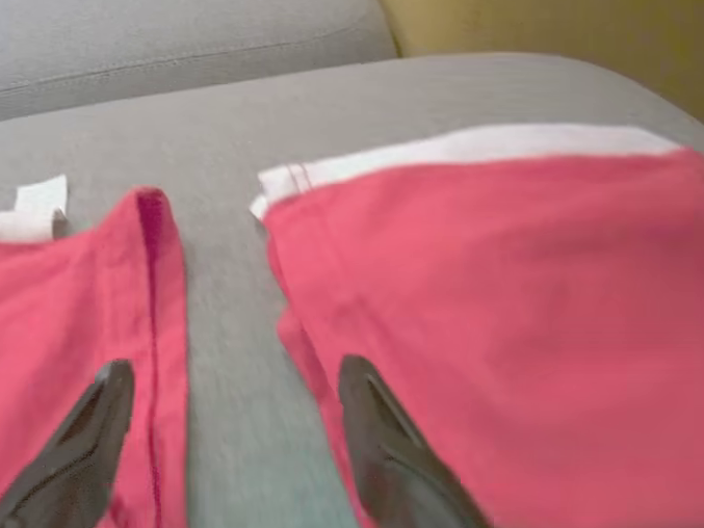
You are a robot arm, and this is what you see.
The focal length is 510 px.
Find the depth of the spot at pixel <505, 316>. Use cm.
It's roughly 14 centimeters from the lens.
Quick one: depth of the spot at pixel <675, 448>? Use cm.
Close to 11 centimeters.
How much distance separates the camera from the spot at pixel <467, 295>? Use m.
Roughly 0.14 meters.
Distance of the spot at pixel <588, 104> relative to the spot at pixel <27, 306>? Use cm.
They're about 31 centimeters apart.
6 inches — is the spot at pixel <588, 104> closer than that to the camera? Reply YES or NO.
NO.
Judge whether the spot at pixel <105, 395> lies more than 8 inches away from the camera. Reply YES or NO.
NO.
